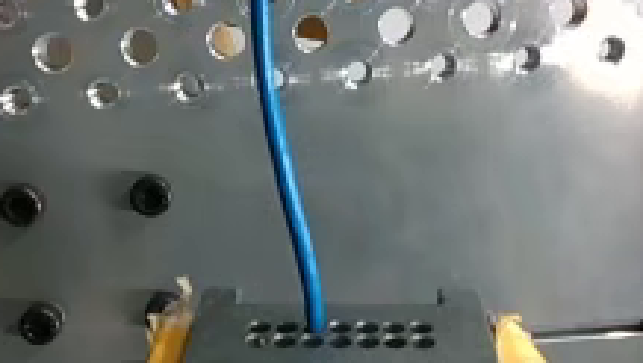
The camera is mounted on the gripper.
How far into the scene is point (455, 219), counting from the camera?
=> 219 millimetres
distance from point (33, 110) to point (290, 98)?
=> 60 millimetres
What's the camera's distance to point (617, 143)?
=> 217 millimetres
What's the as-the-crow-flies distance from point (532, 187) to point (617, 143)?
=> 23 millimetres
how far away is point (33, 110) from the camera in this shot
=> 210 millimetres
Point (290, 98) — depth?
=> 212 millimetres
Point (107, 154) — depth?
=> 213 millimetres
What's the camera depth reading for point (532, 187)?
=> 218 millimetres
